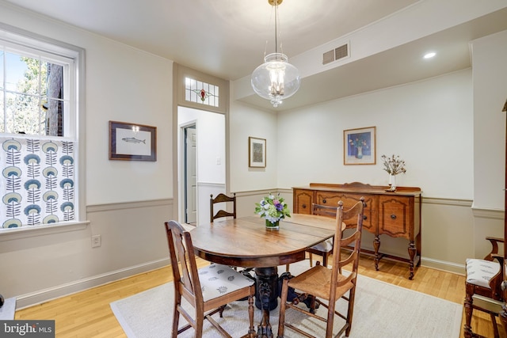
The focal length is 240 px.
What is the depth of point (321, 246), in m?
2.32
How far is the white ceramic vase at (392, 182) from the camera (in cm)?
321.7
